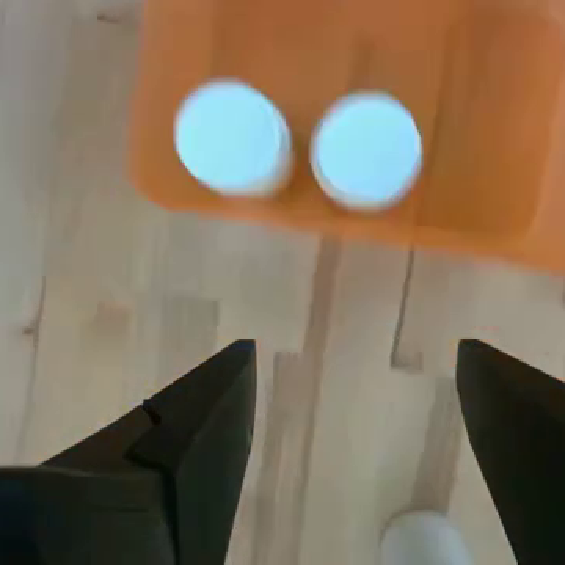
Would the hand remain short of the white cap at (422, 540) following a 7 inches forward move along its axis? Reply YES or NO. NO
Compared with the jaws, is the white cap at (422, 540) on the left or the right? right
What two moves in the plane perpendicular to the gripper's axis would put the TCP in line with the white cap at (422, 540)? right 1.7 inches, down 6.4 inches
